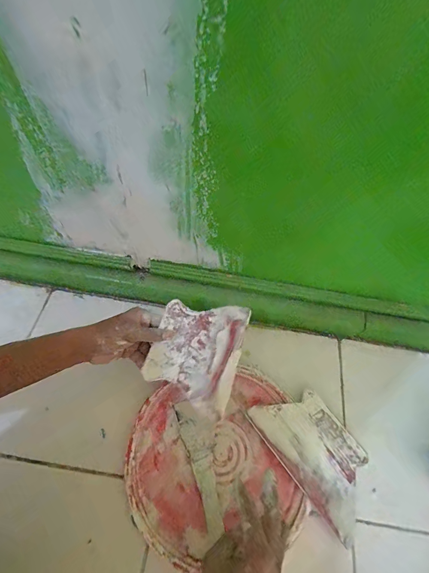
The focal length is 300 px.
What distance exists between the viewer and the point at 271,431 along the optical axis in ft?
1.573

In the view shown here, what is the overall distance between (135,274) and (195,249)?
0.143 metres

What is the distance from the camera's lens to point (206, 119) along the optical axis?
320 mm

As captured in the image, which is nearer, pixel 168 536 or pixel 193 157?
pixel 193 157

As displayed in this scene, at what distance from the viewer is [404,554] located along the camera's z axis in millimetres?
443

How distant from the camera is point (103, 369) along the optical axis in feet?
1.739

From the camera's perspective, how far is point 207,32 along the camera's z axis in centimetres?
25.7

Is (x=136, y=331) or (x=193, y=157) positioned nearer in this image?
(x=193, y=157)

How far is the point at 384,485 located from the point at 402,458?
6.1 centimetres

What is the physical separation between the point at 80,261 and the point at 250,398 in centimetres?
40.4

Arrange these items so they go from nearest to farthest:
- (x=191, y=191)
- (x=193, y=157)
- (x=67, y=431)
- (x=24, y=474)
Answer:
(x=193, y=157) < (x=191, y=191) < (x=24, y=474) < (x=67, y=431)

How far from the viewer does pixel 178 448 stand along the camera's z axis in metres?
0.483

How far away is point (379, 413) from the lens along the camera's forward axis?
57.3 centimetres

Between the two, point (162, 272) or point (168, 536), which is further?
point (162, 272)

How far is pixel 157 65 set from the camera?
28.4 cm

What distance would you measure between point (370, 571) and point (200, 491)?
0.265 metres

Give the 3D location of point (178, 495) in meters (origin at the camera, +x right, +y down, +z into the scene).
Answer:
(-0.055, 0.316, 0.456)

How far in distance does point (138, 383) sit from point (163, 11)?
0.504 metres

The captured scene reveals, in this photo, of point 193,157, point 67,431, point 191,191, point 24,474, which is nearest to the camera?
point 193,157

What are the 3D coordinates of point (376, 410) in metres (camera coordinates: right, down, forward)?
(0.310, 0.237, 0.577)

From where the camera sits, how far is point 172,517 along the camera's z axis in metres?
0.441

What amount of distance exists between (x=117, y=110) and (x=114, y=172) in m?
0.092

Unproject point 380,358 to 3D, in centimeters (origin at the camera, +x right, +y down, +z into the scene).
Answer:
(34.9, 15.0, 63.2)
